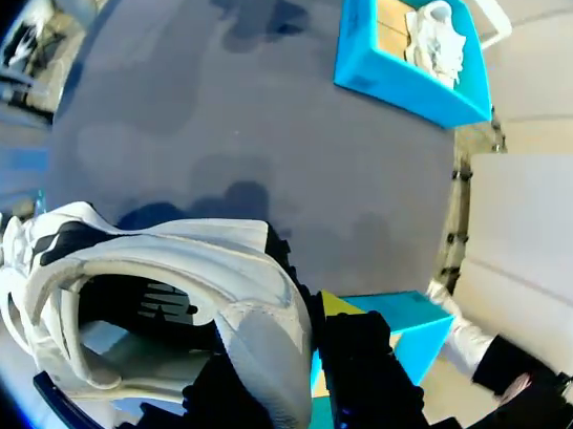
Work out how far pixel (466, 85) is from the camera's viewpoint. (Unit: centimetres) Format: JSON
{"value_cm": 27.6}
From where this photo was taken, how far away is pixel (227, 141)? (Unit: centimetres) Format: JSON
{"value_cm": 34.1}
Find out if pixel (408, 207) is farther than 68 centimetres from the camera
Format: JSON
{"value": false}
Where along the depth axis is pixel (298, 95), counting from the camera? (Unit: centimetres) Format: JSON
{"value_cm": 34.4}
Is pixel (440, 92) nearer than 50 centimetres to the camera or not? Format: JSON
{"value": true}
